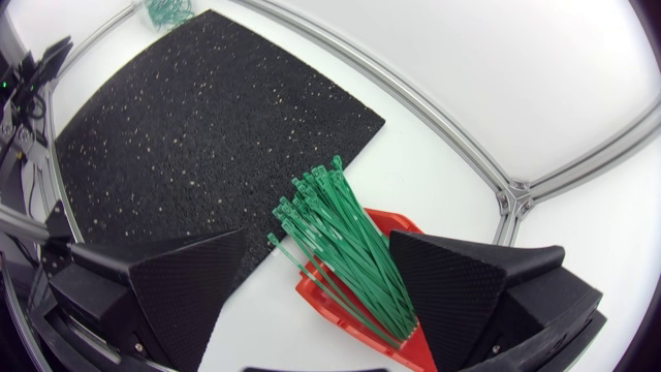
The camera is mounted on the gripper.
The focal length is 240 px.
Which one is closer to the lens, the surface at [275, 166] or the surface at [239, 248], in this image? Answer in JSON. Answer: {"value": "surface at [239, 248]"}
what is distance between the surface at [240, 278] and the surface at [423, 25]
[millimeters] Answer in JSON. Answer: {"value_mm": 535}
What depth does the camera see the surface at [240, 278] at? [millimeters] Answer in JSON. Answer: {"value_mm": 303}
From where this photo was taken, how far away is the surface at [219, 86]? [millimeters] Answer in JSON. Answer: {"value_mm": 412}
